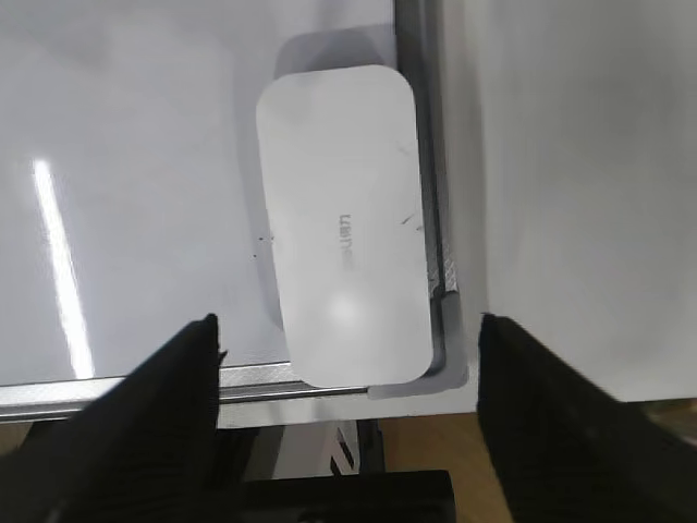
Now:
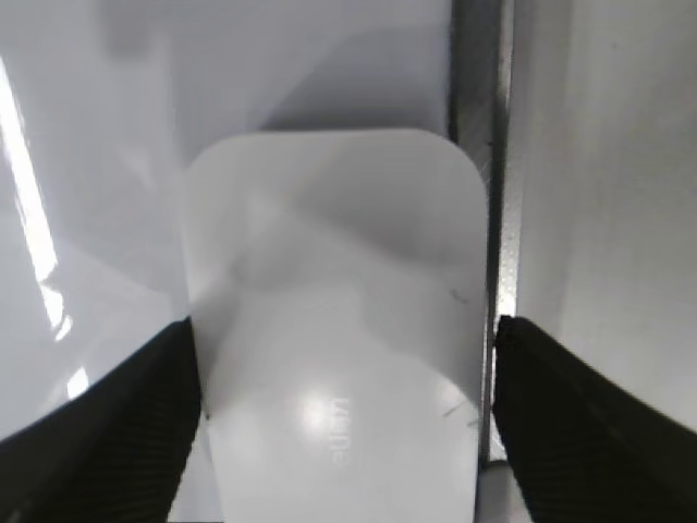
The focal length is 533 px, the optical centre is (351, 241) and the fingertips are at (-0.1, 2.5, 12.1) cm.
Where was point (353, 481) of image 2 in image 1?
[354, 272]
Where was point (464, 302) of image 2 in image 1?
[406, 154]
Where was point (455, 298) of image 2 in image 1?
[400, 151]
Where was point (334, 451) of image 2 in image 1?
[343, 250]
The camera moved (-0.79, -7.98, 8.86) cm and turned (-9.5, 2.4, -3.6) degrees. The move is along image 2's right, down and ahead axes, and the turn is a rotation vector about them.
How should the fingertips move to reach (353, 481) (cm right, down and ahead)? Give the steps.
Match in image 1: (354, 272)
Lens distortion: small
Without the rotation = (354, 272) rotated by (9.5, -2.4, 3.6) degrees = (332, 183)
Disparity in y = 183 - 481 = -298 px
Pixels from centre = 183 - 241 = -58 px
Depth = (focal length · move down - pixels from centre · move ahead) / disparity = (533 · (-7.98) - (-58) · 8.86) / (-298) = (-4253.34 - (-513.88)) / (-298) = -3739.46 / (-298) = 12.5 cm
Right of the camera = (x - centre x) · depth / focal length = (353 - 351) · 12.5 / 533 = 0.0 cm
Down from the camera = (y - centre y) · depth / focal length = (481 - 241) · 12.5 / 533 = 5.6 cm
From the fingertips = (right, down, depth) - fingertips = (0.0, 5.6, 12.5) - (-0.1, 2.5, 12.1) = (0.1, 3.1, 0.4) cm
Between the fingers? no
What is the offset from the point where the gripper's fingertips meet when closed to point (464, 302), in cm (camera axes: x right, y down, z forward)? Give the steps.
Match in image 1: (406, 154)
Lens distortion: small
Without the rotation = (406, 154) rotated by (9.5, -2.4, 3.6) degrees = (394, 64)
Disparity in y = 64 - 302 = -238 px
Pixels from centre = 64 - 241 = -177 px
Depth = (focal length · move down - pixels from centre · move ahead) / disparity = (533 · (-7.98) - (-177) · 8.86) / (-238) = (-4253.34 - (-1568.22)) / (-238) = -2685.12 / (-238) = 11.3 cm
Right of the camera = (x - centre x) · depth / focal length = (464 - 351) · 11.3 / 533 = 2.4 cm
Down from the camera = (y - centre y) · depth / focal length = (302 - 241) · 11.3 / 533 = 1.3 cm
From the fingertips = (right, down, depth) - fingertips = (2.4, 1.3, 11.3) - (-0.1, 2.5, 12.1) = (2.5, -1.2, -0.8) cm
Between the fingers? maybe
